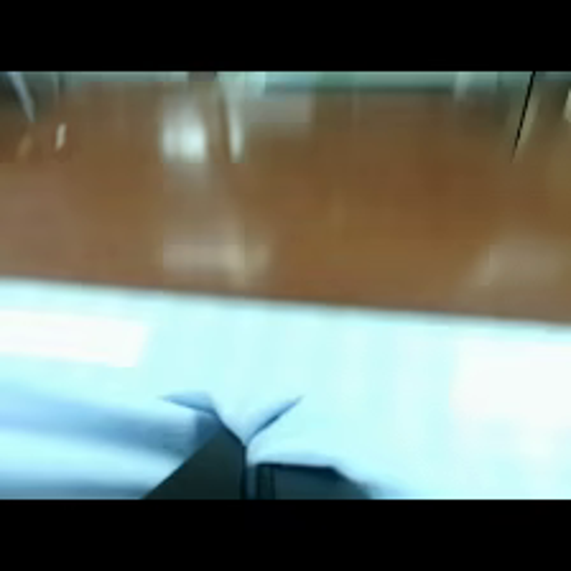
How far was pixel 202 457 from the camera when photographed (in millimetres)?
156

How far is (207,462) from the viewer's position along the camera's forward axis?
0.497 ft

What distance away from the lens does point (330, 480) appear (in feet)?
0.473

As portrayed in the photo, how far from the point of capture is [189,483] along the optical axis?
13.8cm
